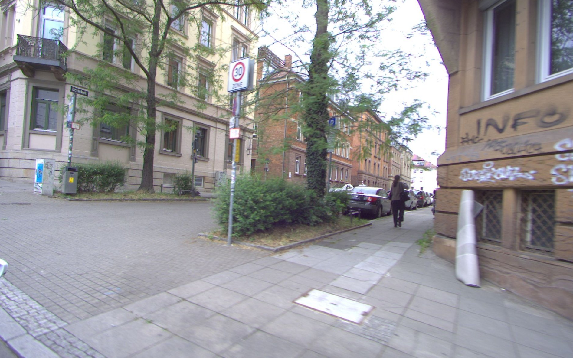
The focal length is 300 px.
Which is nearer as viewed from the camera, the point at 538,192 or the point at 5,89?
the point at 538,192

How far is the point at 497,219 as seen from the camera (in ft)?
16.4

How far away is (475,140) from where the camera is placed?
17.4ft

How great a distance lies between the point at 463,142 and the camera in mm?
5567

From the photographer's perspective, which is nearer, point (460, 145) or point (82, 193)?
point (460, 145)

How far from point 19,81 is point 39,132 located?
2301 millimetres

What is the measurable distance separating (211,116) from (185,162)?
3698 millimetres

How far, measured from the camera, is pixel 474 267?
14.6 ft

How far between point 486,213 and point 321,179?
437cm

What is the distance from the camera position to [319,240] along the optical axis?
21.8 ft

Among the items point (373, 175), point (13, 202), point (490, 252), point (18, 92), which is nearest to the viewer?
point (490, 252)

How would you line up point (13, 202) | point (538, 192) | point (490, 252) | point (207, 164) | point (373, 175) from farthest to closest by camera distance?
point (373, 175) > point (207, 164) > point (13, 202) > point (490, 252) > point (538, 192)

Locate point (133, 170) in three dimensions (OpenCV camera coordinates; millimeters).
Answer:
(-8078, -409, 15824)

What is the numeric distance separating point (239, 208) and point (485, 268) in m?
4.32

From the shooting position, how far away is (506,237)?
451cm

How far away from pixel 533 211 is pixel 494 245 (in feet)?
2.53

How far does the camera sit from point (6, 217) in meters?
6.60

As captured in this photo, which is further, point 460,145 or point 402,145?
point 402,145

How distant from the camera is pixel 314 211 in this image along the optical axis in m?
7.92

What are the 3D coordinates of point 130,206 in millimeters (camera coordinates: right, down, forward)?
(-5243, 900, 10055)

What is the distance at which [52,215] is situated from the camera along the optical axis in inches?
289

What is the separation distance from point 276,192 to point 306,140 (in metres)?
3.29

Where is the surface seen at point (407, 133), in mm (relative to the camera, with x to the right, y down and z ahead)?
(2859, -1027, 7049)
